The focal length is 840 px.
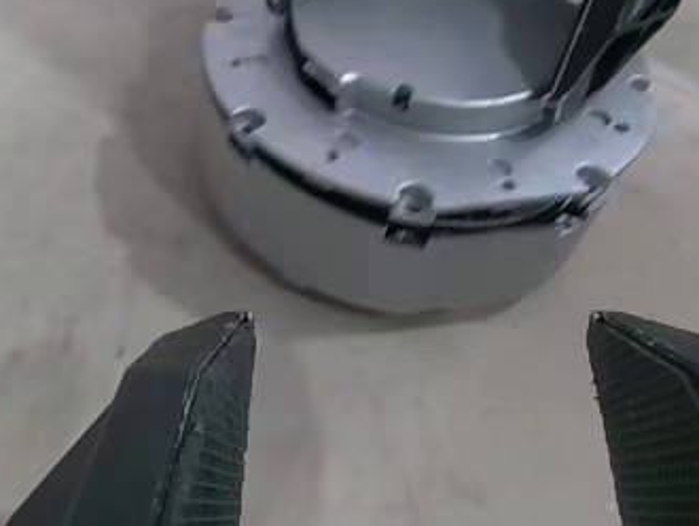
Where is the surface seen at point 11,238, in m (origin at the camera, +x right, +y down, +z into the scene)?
(-0.066, -0.005, 0.164)

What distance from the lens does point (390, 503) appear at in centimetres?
14.3

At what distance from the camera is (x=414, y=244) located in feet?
0.495

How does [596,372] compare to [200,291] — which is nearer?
[596,372]

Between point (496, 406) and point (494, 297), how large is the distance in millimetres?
22

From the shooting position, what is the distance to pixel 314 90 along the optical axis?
163 millimetres

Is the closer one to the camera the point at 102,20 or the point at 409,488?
the point at 409,488

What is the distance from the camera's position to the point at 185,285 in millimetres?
163

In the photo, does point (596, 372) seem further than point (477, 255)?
No

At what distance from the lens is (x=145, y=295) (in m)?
0.161

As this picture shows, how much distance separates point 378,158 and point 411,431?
0.165 ft

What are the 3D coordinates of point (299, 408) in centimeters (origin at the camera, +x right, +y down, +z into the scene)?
(-0.9, 2.6, 15.2)

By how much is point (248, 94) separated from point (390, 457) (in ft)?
0.238

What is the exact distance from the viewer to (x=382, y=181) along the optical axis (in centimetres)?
14.8

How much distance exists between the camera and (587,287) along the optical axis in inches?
7.17

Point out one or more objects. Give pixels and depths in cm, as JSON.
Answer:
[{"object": "motor housing", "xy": [395, 206], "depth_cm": 14.6}]

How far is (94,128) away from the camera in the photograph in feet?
0.606

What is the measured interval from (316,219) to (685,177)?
0.110m
